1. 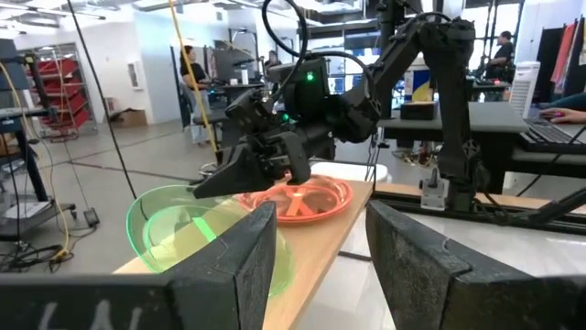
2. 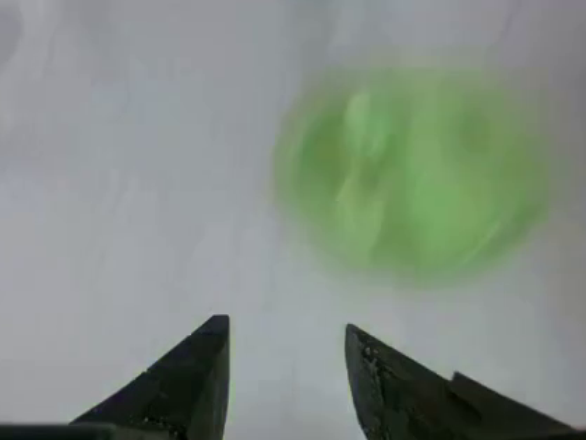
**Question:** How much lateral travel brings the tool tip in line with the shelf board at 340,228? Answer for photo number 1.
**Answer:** right: 4.5 centimeters

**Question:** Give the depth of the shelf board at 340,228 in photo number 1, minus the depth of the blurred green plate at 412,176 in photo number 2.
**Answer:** 8.8 centimeters

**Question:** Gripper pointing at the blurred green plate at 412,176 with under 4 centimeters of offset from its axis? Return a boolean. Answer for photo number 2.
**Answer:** false

